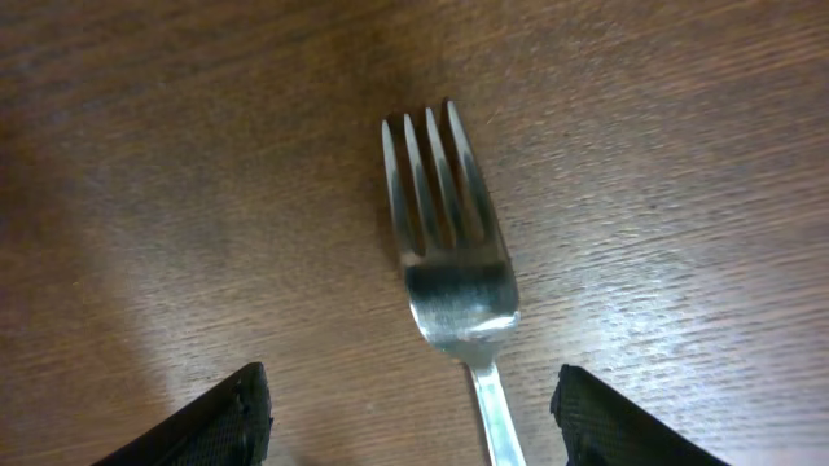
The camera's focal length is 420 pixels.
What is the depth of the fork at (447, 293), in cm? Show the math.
True size ~ 2.7 cm
Opposite edges: (409, 305), (514, 274)
Size in the image = sqrt((514 - 409)**2 + (305 - 274)**2) = 109 px
Distance from the camera = focal length * true size / size in the image = 420 * 2.7 / 109 = 10.4 cm
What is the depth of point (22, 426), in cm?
14.5
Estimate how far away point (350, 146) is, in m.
0.107
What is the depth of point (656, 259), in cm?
11.4
